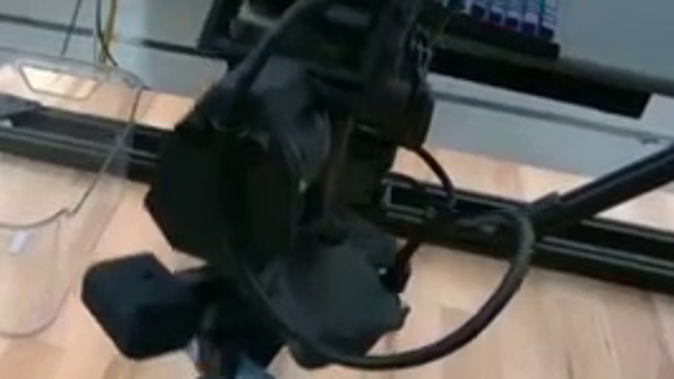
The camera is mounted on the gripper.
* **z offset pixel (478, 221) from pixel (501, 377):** 11.2 cm.
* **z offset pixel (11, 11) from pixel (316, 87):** 271.4 cm.
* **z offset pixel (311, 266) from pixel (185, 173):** 7.2 cm.
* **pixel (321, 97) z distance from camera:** 35.5 cm.
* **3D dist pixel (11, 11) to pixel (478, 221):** 280.2 cm.
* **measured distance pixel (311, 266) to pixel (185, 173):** 9.7 cm.
